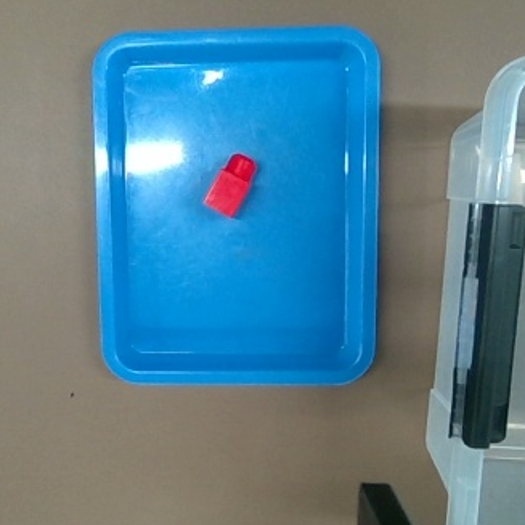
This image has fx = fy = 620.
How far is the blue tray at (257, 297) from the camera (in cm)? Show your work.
Physical span ~ 33.1 cm
Edge pixels: (236, 31), (236, 382)
Span in pixels = 382 - 31 = 351 px
Distance from the camera = focal length * physical span / span in pixels = 620 * 33.1 / 351 = 58.5 cm
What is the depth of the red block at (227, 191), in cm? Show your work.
Physical span ~ 5.8 cm
Edge pixels: (218, 211), (245, 157)
Span in pixels = sqrt((245 - 218)**2 + (211 - 157)**2) = 60 px
Distance from the camera = focal length * physical span / span in pixels = 620 * 5.8 / 60 = 59.9 cm
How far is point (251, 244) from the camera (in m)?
0.617
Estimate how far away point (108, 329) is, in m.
0.613
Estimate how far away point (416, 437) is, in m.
0.636
